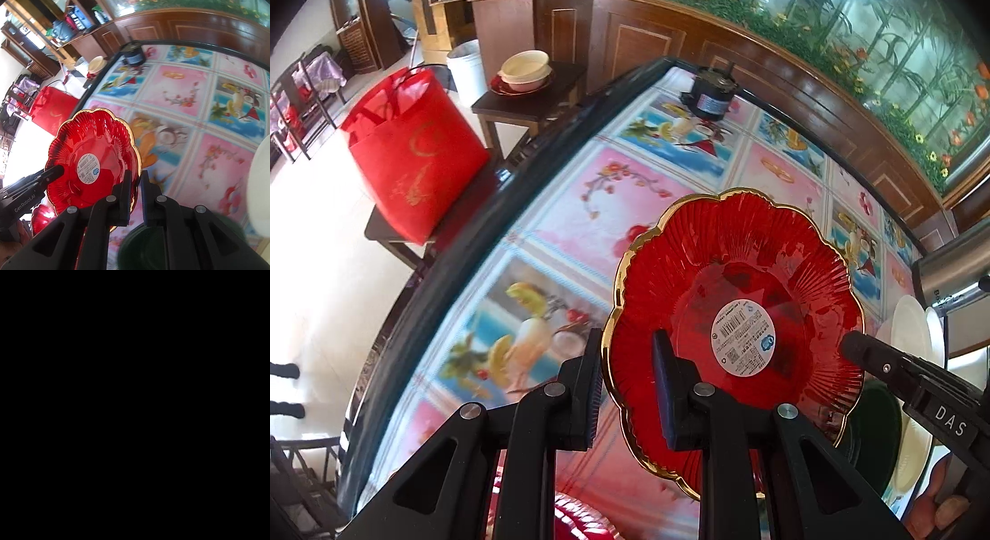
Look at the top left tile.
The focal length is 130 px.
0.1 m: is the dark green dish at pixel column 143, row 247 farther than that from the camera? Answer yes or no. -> yes
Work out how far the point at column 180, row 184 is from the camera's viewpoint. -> About 17.8 cm from the camera.
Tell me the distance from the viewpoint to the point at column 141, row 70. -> It's about 30.9 cm away.
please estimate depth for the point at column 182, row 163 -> Its depth is about 18.9 cm.
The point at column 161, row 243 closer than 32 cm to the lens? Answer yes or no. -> yes
